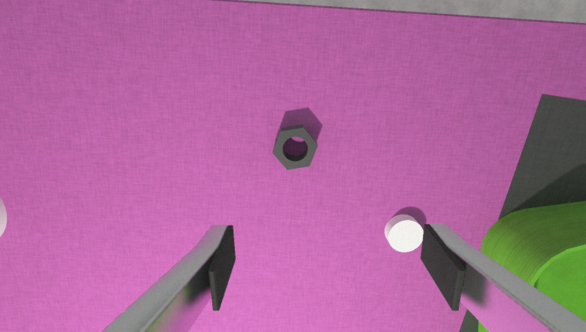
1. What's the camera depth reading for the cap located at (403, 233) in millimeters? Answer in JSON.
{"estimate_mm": 352}
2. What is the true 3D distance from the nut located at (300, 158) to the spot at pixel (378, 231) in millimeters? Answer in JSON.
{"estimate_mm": 124}
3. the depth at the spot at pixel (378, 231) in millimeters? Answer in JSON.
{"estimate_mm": 367}
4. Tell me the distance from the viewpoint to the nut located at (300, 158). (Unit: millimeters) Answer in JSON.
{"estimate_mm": 326}
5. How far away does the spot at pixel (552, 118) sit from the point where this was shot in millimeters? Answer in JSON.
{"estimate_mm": 334}
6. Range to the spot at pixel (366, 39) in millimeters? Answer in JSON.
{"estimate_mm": 311}
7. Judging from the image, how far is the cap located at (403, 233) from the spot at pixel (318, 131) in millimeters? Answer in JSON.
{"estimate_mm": 141}
